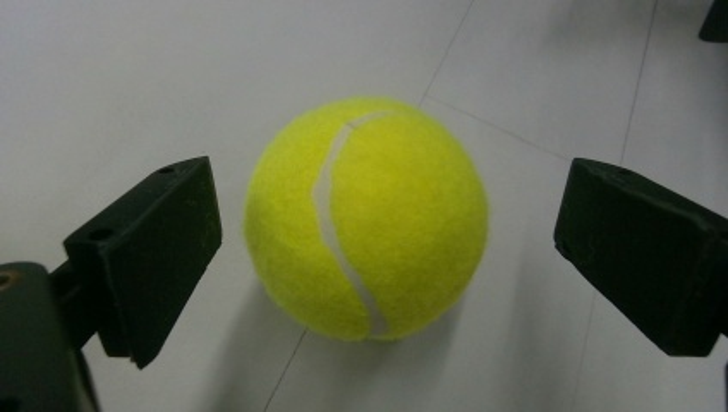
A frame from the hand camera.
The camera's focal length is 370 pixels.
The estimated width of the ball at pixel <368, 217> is 5.8 cm.
